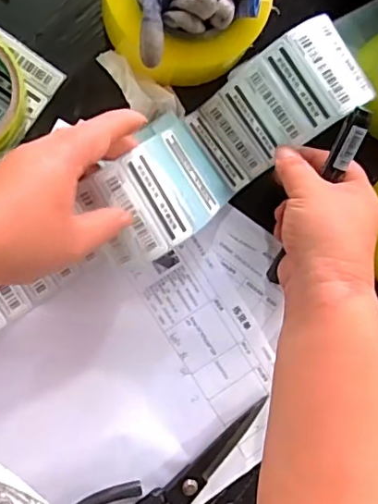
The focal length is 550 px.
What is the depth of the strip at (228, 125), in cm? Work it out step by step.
Edge pixels: (77, 208), (330, 18)
True span: about 23.5 cm
Apparent span = sqrt((330 - 77)^2 + (208 - 18)^2) = 316 px
Depth = focal length * true span / apparent span = 550 * 23.5 / 316 = 40.9 cm
